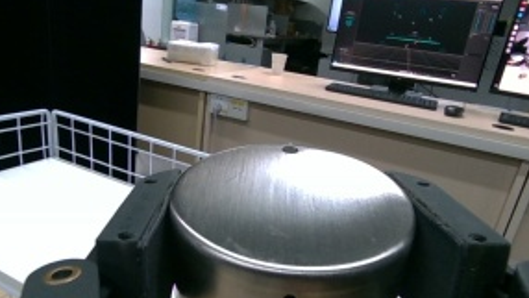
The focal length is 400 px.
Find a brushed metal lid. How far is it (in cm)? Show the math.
Location: (291, 217)
Opposite edges: (182, 262), (402, 262)
Apparent size = 402 - 182 = 220 px
Actual size ≈ 3.7 cm
Distance from the camera = focal length × actual size / apparent size = 400 × 3.7 / 220 = 6.7 cm
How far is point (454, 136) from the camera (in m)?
1.300
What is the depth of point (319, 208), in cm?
7.6
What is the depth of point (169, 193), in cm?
8.6
